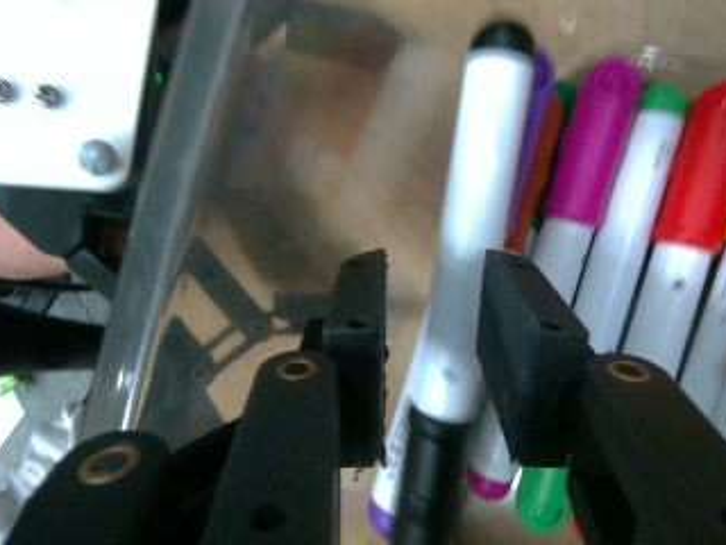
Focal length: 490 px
what depth is the spot at pixel (x=504, y=82) at
I need it in inches. -> Estimated at 4.7 inches.
Tell me the distance from the camera to the black-capped marker at (x=473, y=214). I need it in inches. -> 4.1 inches.
Out of the spot at pixel (x=395, y=348) and the spot at pixel (x=559, y=221), which one is the farther away? -> The spot at pixel (x=395, y=348) is the more distant one.
